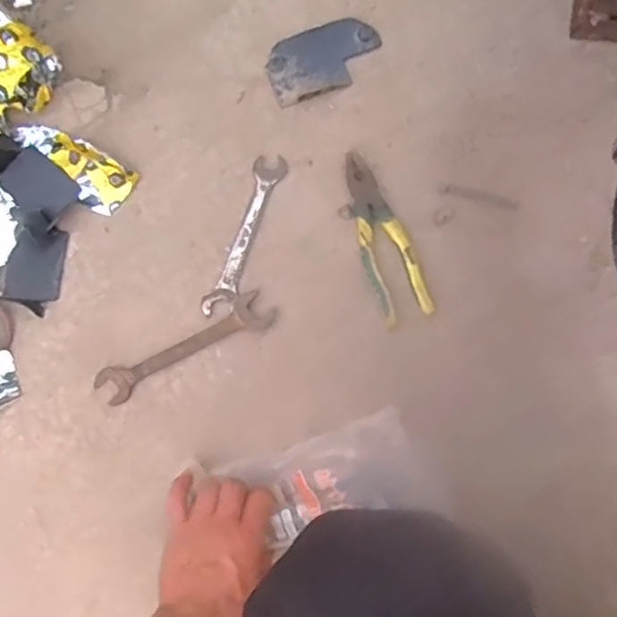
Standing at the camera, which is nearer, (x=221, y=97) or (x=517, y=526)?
(x=517, y=526)

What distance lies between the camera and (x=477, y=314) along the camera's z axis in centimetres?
69.0

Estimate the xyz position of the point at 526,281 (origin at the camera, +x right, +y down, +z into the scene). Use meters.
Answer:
(0.238, -0.030, 0.688)

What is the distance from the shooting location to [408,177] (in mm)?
704

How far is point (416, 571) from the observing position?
0.382m

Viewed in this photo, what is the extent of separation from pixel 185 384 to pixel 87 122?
12.72 inches

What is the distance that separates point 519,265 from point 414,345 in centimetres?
14.5

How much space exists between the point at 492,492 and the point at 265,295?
31.4cm

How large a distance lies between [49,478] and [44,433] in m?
0.048

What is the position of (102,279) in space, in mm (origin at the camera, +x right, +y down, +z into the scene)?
(-227, -32, 693)

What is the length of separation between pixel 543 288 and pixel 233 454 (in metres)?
0.379

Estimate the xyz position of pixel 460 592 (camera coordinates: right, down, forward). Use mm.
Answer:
(93, 173, 384)

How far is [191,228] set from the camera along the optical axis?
702 millimetres

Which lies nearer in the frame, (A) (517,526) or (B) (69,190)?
(A) (517,526)

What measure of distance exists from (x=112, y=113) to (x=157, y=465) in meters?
0.402

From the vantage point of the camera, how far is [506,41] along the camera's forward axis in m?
0.731

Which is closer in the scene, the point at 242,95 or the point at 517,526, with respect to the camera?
the point at 517,526

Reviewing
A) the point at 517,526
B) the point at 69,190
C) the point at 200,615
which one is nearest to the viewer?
the point at 200,615

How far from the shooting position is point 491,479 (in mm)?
650

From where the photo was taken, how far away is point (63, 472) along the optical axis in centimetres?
65.6

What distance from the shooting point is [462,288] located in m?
0.692

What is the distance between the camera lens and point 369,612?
367 millimetres

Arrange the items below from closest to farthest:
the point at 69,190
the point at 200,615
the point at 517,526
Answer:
1. the point at 200,615
2. the point at 517,526
3. the point at 69,190
